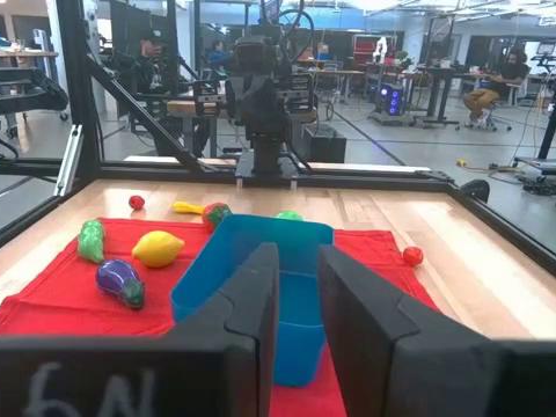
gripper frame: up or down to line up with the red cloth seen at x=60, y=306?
down
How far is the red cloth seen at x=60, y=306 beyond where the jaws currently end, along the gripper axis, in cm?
22.3 centimeters
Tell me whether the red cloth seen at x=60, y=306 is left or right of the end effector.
left
